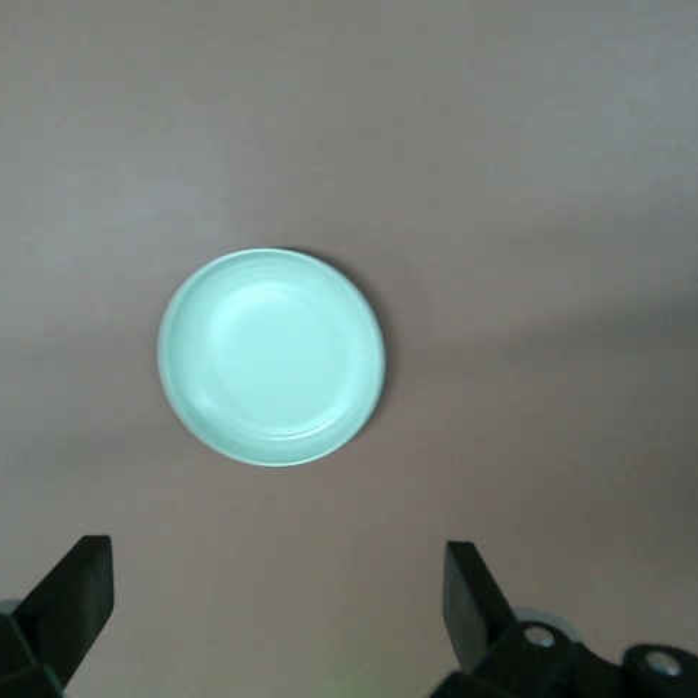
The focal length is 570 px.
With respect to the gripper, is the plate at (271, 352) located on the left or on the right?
Hmm, left.

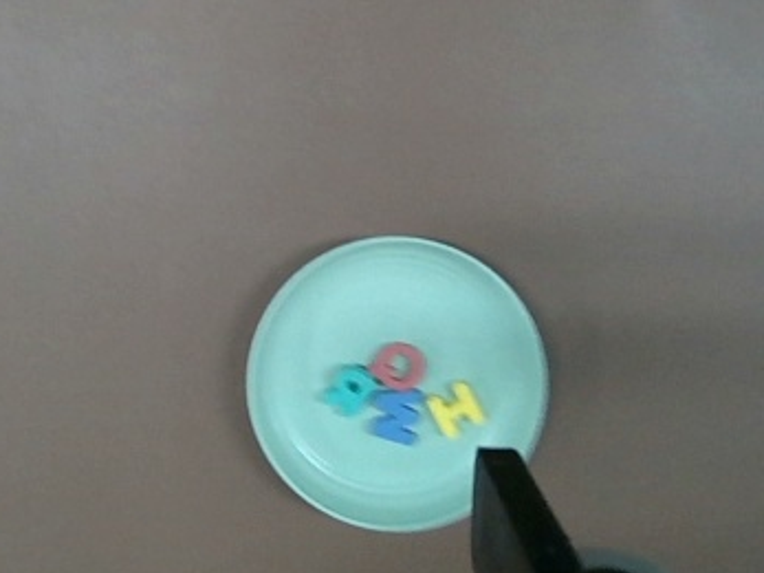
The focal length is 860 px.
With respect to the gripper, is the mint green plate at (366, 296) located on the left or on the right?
Hmm, right.

